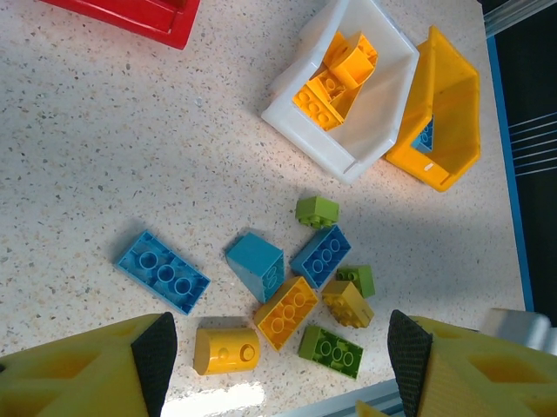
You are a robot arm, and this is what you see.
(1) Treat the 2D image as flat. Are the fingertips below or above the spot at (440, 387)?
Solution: In the 2D image, the fingertips are above the spot at (440, 387).
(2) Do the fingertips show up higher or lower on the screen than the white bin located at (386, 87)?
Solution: In the photo, the fingertips appear lower than the white bin located at (386, 87).
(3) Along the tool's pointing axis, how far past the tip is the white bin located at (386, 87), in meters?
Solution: 0.346 m or so.
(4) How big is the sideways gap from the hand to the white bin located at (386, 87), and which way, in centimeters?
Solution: Approximately 11.8 cm right.
